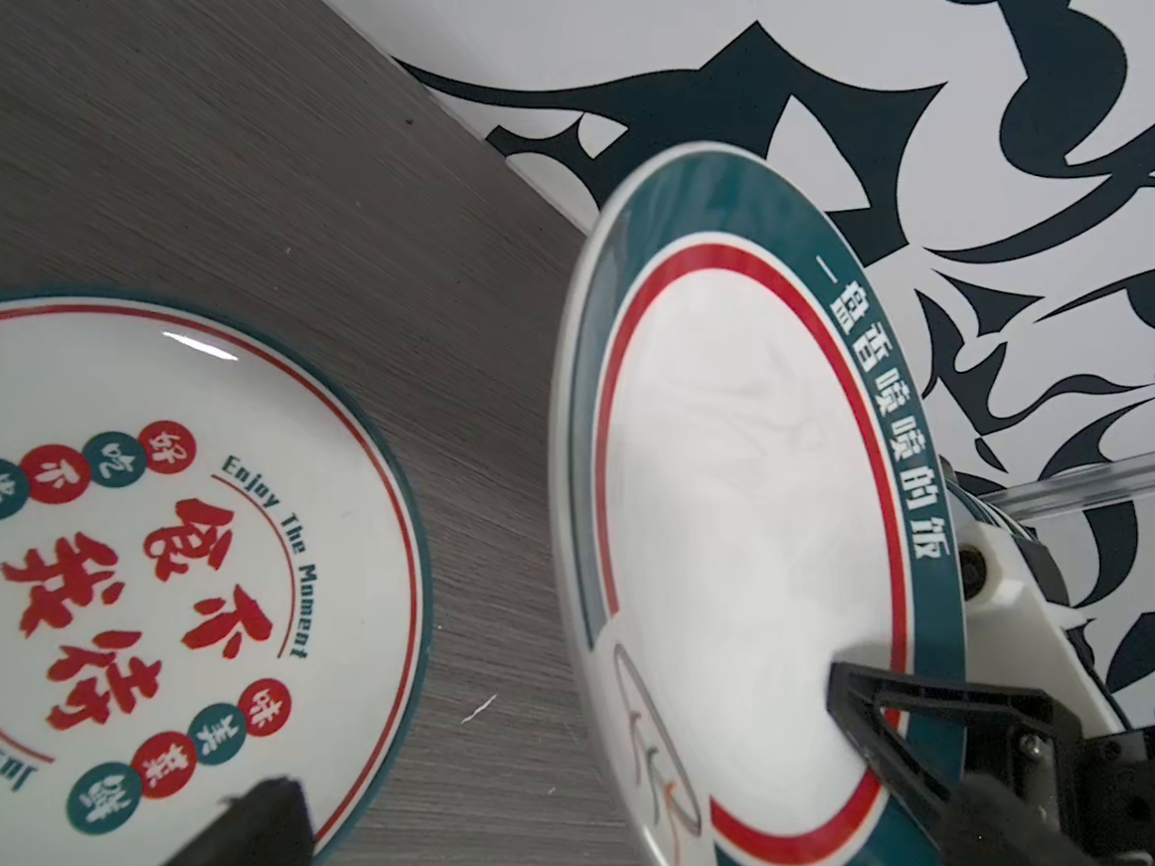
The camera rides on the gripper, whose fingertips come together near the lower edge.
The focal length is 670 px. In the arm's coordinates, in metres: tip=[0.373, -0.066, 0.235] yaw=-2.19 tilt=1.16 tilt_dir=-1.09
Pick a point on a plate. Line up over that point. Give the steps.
Plate: at (755, 546)
Where the gripper would land: (138, 828)
Error right in the image ≈ 0.091 m
Error up in the image ≈ 0.069 m
Image right, in the arm's axes = (cos(yaw), sin(yaw)) = (cos(-2.19), sin(-2.19)) = (-0.580, -0.814)
Image up, in the arm's axes = (-sin(yaw), cos(yaw)) = (0.814, -0.580)
Move = error right × image right + error up × image up = 0.091 × (-0.580, -0.814) + 0.069 × (0.814, -0.580) = (0.003, -0.114) m
New position = tip + move = (0.373, -0.066) + (0.003, -0.114) = (0.376, -0.180) m
Distance to move = √(0.003² + (-0.114)²) = 0.114 m
Lined up before moving (within 0.02 m)? 0.114 ≥ 0.02, so no
